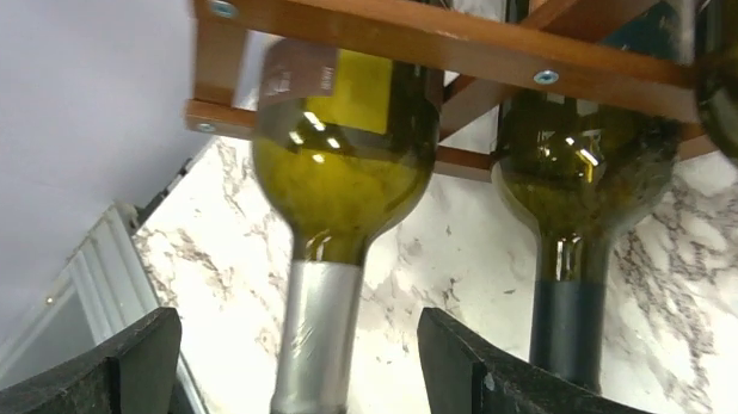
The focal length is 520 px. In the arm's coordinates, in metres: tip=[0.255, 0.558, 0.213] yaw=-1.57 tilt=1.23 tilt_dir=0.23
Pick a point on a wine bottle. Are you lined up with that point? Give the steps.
Wine bottle: pixel (337, 192)
Going straight down, the gripper lands at: (487, 363)
Offset right in the image ≈ -0.002 m
Offset up in the image ≈ 0.049 m
Image right, in the arm's axes = (cos(yaw), sin(yaw)) = (cos(-1.57), sin(-1.57)) = (0.001, -1.000)
Image up, in the arm's axes = (-sin(yaw), cos(yaw)) = (1.000, 0.001)
Move = offset right × image right + offset up × image up = -0.002 × (0.001, -1.000) + 0.049 × (1.000, 0.001) = (0.049, 0.002) m
New position = tip + move = (0.255, 0.558) + (0.049, 0.002) = (0.304, 0.560) m
Distance to move = √(0.049² + 0.002²) = 0.049 m
Lined up (within 0.02 m)? 0.049 ≥ 0.02, so no
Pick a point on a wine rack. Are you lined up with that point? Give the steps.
Wine rack: pixel (432, 38)
Going straight down, the gripper lands at: (487, 363)
Offset right in the image ≈ 0.043 m, ignoring height (the point only appears left of the landing spot because of the viewpoint)
Offset up in the image ≈ 0.081 m
Image right, in the arm's axes = (cos(yaw), sin(yaw)) = (cos(-1.57), sin(-1.57)) = (0.001, -1.000)
Image up, in the arm's axes = (-sin(yaw), cos(yaw)) = (1.000, 0.001)
Move = offset right × image right + offset up × image up = 0.043 × (0.001, -1.000) + 0.081 × (1.000, 0.001) = (0.081, -0.043) m
New position = tip + move = (0.255, 0.558) + (0.081, -0.043) = (0.336, 0.515) m
Distance to move = √(0.081² + (-0.043)²) = 0.092 m
Lined up (within 0.02 m)? 0.092 ≥ 0.02, so no
